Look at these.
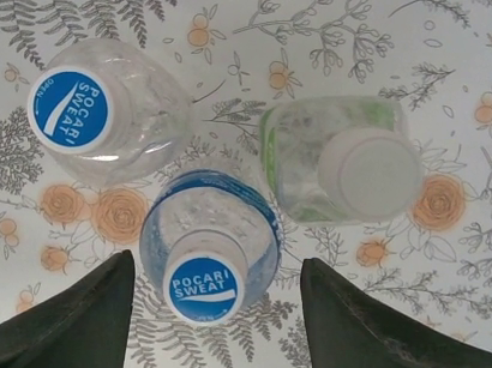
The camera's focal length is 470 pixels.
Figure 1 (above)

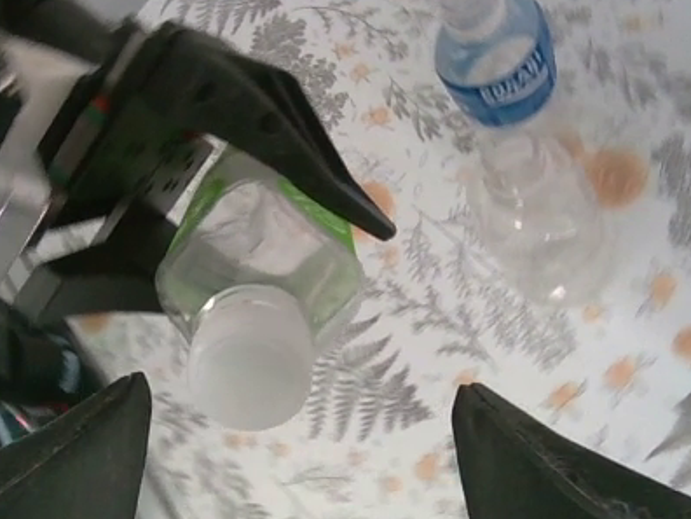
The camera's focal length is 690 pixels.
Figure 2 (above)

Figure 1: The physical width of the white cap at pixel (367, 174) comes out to 3.5 cm.
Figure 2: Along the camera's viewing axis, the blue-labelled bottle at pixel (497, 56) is 35.9 cm out.
